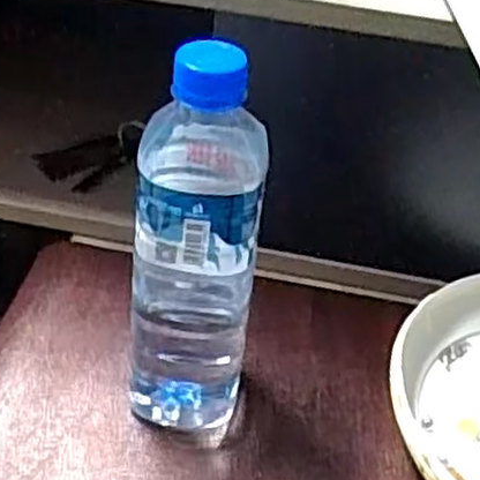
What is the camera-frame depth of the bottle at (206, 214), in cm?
40.9
